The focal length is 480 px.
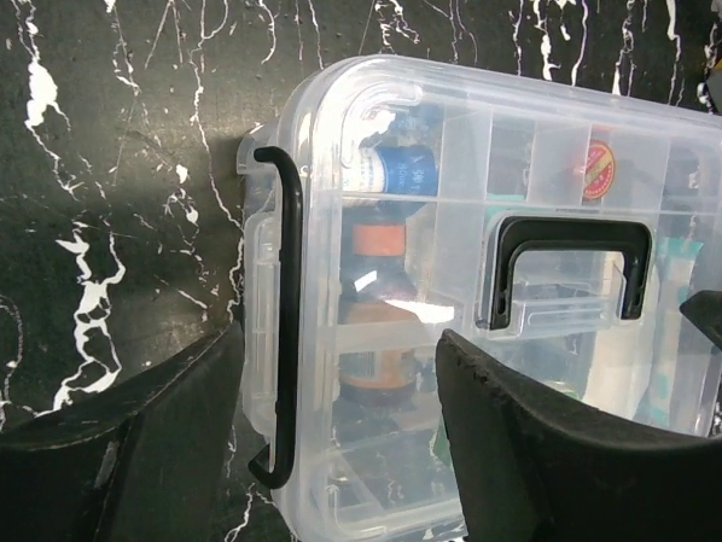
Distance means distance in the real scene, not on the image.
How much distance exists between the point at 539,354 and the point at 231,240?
16.2 centimetres

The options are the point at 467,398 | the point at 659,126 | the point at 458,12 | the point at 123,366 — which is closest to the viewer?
the point at 467,398

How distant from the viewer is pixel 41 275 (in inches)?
8.55

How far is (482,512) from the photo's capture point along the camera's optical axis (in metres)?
0.102

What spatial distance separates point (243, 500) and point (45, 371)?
0.135 metres

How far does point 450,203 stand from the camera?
15.4 cm

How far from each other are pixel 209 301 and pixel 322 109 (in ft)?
0.505

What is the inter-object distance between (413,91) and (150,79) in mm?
149

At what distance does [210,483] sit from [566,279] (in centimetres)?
14.0

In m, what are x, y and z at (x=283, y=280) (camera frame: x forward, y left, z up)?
(0.134, 0.022, -0.003)

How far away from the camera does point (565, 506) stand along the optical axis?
0.213 ft

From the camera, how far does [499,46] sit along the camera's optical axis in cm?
30.5

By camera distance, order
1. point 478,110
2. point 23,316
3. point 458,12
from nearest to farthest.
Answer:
point 478,110, point 23,316, point 458,12

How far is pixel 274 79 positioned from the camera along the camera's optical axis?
9.81 inches

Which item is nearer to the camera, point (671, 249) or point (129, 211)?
point (671, 249)

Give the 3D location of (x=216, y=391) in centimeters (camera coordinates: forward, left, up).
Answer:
(12.2, 3.8, -3.2)

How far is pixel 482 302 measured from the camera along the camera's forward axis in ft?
0.541

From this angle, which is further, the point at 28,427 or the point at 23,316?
the point at 23,316

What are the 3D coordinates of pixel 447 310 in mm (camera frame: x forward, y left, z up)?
(160, -29, -13)

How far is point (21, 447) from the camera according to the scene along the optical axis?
5.1cm

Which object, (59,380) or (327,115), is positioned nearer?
(327,115)

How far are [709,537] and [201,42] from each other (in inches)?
10.13

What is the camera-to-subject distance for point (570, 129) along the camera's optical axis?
0.562ft
